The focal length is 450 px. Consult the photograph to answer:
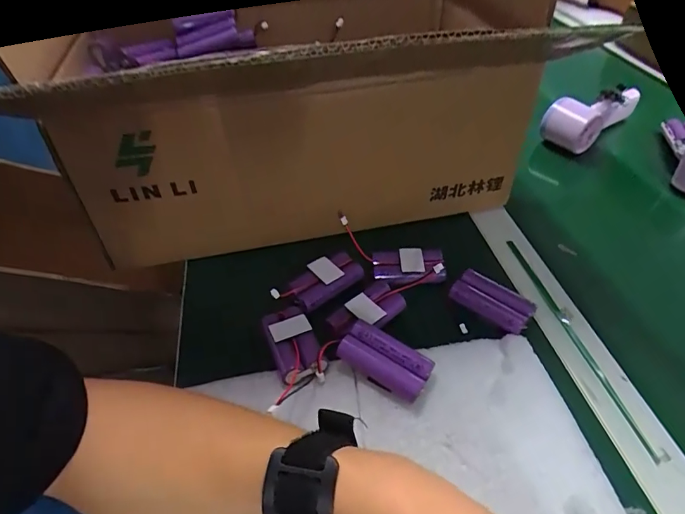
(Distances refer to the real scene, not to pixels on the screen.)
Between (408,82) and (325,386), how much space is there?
257 mm

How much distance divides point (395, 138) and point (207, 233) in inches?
8.79

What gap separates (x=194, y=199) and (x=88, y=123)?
0.117 m

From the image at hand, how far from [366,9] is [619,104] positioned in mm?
364

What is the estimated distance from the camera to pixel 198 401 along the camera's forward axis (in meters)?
0.271

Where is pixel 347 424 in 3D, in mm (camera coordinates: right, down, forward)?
(3, 92, 247)

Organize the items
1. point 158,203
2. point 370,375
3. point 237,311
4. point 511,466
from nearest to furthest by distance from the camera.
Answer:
1. point 511,466
2. point 370,375
3. point 158,203
4. point 237,311

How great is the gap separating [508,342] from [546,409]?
60 millimetres

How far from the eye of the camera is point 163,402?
0.269 m

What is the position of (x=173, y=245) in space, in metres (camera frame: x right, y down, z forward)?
(-0.157, -0.010, 0.419)

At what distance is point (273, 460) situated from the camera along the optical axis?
22.0cm

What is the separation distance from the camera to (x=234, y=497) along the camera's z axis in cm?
23.1

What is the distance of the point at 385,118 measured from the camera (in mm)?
438

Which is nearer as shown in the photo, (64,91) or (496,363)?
(64,91)

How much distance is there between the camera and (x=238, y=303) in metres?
0.518

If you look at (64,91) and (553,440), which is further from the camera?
(553,440)

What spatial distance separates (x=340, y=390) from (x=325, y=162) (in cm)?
23.6

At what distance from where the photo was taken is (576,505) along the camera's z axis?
27.1cm

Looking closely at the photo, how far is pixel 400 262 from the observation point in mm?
415

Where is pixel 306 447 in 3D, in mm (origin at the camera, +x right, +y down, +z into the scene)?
(-18, 95, 225)

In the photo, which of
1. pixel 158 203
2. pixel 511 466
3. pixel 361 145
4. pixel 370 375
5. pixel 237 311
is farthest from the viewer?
pixel 237 311

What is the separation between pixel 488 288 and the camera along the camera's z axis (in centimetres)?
38.6

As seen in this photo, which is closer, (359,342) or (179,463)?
(179,463)
